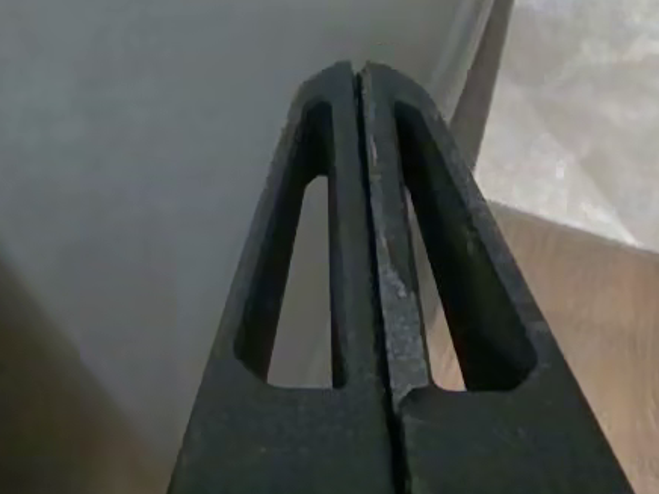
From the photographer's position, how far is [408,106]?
0.13 metres

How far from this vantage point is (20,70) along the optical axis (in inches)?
9.72

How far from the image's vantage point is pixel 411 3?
0.26 m

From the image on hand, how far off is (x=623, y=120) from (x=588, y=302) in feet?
0.71

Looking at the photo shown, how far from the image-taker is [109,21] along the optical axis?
256 millimetres

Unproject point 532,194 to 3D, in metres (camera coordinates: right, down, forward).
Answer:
(0.194, -0.053, 0.953)

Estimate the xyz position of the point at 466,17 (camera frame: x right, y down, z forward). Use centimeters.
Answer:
(3.6, -6.2, 26.0)

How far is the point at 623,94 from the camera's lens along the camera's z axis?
101.7cm

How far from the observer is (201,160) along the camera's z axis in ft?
0.77

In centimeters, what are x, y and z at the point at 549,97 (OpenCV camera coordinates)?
(22.6, -15.6, 101.4)

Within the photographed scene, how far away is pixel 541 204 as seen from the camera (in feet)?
3.11

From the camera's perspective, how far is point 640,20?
42.16 inches

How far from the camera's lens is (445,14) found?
25.9 cm
